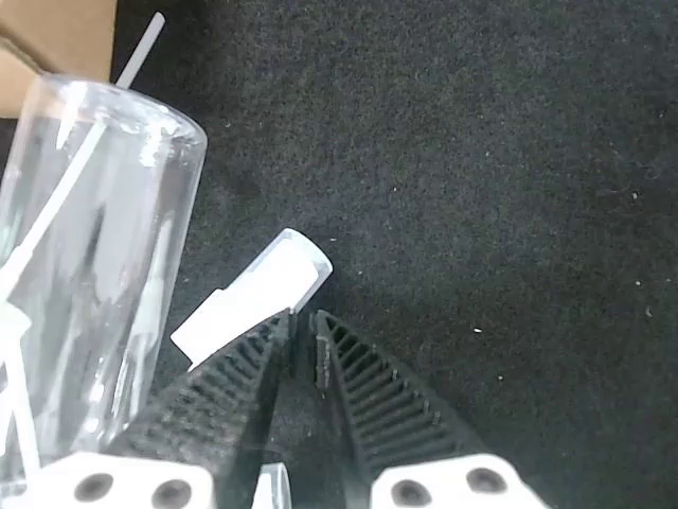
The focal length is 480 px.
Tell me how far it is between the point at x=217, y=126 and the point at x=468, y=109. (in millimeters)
approx. 84 mm

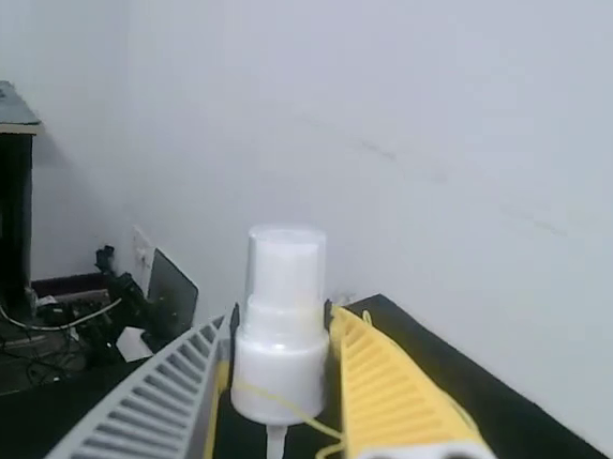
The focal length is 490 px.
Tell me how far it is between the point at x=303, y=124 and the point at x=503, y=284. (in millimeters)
approx. 477 mm

